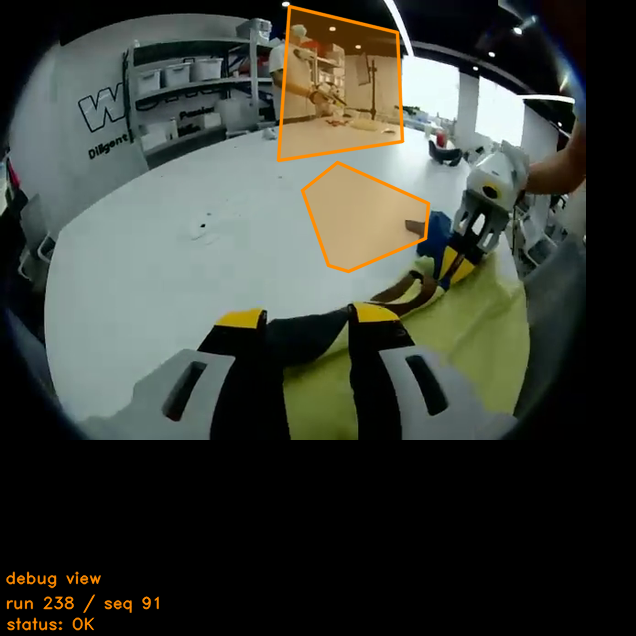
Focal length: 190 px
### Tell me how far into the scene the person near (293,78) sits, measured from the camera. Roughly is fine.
about 110 cm

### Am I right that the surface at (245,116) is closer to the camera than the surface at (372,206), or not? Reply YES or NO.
NO

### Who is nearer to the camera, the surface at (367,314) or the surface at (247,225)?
the surface at (367,314)

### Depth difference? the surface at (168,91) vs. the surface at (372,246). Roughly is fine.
about 94 cm

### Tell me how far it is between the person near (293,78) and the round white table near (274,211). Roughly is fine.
about 122 cm

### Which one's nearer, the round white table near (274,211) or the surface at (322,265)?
the surface at (322,265)

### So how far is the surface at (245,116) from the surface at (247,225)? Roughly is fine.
about 210 cm

